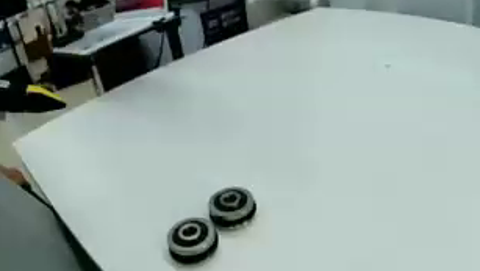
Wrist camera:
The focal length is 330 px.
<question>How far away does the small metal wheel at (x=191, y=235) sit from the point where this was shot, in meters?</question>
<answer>0.273 meters</answer>
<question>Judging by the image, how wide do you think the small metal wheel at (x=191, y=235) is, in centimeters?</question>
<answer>4.2 centimeters</answer>
